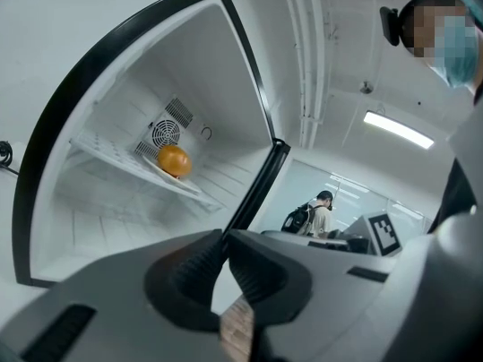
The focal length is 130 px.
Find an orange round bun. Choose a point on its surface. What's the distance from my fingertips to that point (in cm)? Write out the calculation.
Where the fingertips would meet: at (236, 226), depth ≈ 11.0 cm
Orange round bun: at (175, 160), depth ≈ 27.9 cm
Forward = object depth - fingertip depth = 27.9 - 11.0 = 16.9 cm
Right of the fingertips ≈ -12.0 cm
Down from the fingertips ≈ -6.0 cm
Straight-line distance = sqrt(forward^2 + right^2 + down^2) = sqrt(16.9^2 + (-12.0)^2 + (-6.0)^2) = 21.6 cm
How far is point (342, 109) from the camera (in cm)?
210.5
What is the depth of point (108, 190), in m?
0.269
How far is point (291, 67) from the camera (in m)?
1.583
